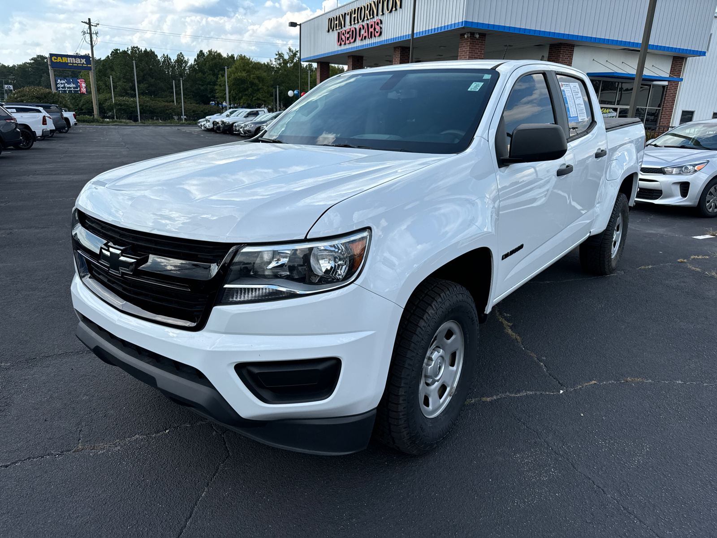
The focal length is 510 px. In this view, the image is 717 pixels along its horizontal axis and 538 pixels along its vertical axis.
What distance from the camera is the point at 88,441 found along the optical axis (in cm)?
263

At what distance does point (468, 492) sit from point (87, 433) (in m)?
1.96

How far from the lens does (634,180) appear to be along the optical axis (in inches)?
211

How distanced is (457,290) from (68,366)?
2.62m

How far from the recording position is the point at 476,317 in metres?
2.64

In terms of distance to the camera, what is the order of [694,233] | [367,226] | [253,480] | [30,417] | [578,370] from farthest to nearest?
[694,233]
[578,370]
[30,417]
[253,480]
[367,226]

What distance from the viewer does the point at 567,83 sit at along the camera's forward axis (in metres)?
4.06

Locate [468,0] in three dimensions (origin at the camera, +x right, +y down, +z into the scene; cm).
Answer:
(423, -1030, 1975)

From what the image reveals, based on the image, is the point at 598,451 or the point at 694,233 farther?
the point at 694,233

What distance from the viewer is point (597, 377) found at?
336 centimetres

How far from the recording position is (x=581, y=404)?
3043 mm

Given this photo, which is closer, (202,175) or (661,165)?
(202,175)

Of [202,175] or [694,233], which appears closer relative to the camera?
[202,175]

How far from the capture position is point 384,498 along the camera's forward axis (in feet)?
7.52

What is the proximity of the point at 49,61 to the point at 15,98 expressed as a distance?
34155 mm

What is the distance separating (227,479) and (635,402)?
93.1 inches

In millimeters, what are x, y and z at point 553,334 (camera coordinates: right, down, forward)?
(1521, 512, 4008)

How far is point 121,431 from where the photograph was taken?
2717 millimetres

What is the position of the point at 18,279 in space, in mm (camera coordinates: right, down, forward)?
(-3303, 98, 4996)

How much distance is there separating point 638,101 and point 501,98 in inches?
1083

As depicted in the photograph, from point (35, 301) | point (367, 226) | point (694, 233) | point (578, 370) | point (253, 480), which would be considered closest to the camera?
point (367, 226)

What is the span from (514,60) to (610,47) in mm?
24465

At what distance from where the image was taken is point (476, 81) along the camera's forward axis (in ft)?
10.2
